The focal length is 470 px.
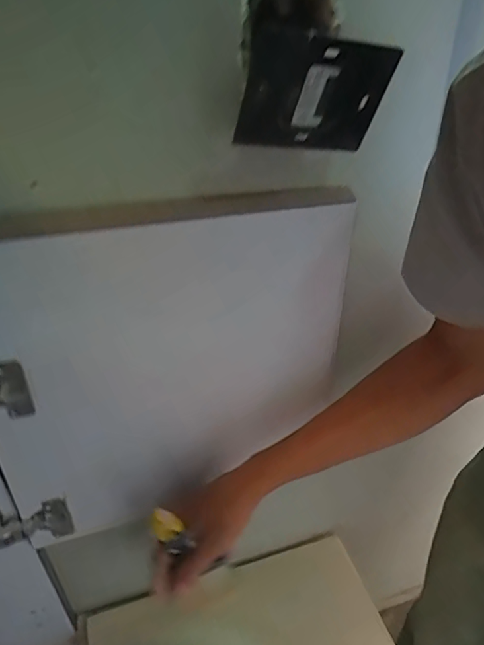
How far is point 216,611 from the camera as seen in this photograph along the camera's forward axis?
645mm

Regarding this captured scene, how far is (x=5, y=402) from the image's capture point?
406 mm

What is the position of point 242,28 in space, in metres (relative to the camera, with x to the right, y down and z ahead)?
(0.001, -0.208, 0.335)

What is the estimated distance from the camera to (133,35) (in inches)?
10.60

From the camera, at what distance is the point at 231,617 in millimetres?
641

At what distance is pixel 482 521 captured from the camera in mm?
560

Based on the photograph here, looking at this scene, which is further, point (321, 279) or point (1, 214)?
point (321, 279)

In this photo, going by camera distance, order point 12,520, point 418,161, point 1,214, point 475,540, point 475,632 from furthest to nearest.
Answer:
point 475,632, point 475,540, point 12,520, point 418,161, point 1,214

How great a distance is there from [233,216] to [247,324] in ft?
0.350

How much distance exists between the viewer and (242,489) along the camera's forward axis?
0.452 m

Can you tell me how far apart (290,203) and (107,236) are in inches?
6.11

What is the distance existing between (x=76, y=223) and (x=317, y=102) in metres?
0.197

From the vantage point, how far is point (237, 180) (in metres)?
0.395

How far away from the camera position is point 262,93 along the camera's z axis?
0.320 meters

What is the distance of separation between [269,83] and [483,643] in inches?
29.02

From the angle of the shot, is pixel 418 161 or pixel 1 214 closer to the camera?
pixel 1 214

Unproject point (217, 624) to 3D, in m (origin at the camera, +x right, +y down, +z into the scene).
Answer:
(-0.033, 0.405, 0.634)

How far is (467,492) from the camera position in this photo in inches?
23.51

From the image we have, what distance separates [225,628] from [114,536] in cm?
22.0

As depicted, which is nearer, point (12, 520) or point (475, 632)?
point (12, 520)

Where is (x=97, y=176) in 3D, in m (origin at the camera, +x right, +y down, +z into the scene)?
(-0.118, -0.119, 0.387)

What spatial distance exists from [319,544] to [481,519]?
25.1 cm

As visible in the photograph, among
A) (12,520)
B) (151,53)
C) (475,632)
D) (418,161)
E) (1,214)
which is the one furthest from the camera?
(475,632)
